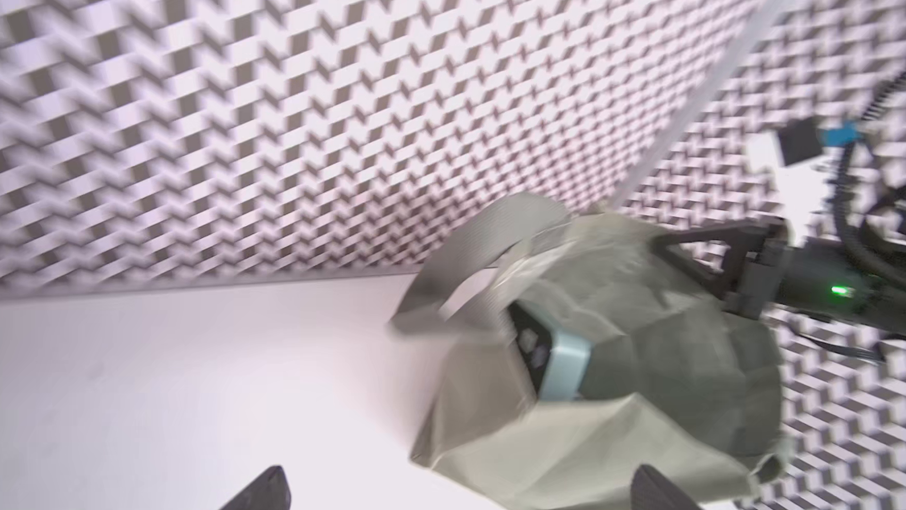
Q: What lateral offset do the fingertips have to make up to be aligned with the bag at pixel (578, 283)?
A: 6.3 in right.
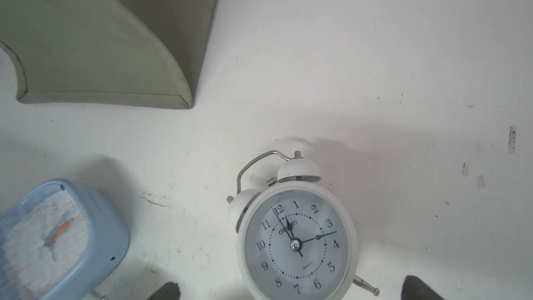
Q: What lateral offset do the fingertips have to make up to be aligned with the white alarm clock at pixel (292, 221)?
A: 0.6 in right.
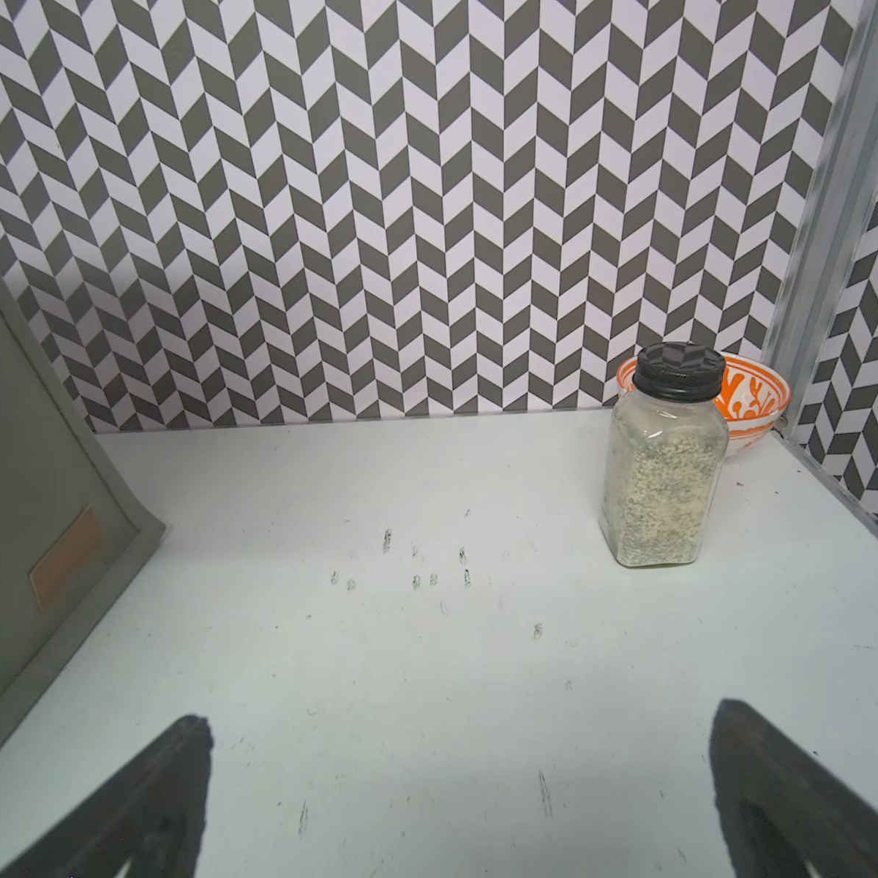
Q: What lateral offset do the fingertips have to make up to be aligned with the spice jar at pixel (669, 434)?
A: 5.1 in right.
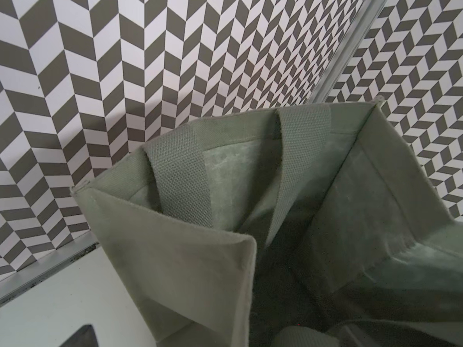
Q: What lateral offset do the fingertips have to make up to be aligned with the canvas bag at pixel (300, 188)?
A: 3.9 in right.
